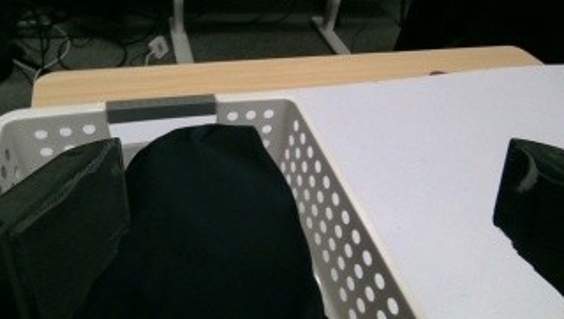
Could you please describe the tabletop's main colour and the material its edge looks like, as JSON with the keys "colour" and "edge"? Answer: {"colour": "white", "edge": "light wood"}
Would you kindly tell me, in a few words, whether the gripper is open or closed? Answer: It is open.
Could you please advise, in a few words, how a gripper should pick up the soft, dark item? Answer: Pinch a fold and lift gently.
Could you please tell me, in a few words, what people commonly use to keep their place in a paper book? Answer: A bookmark.
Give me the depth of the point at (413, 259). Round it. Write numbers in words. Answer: Thirty-two centimetres.
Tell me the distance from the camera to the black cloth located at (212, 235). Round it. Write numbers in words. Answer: Nineteen centimetres.
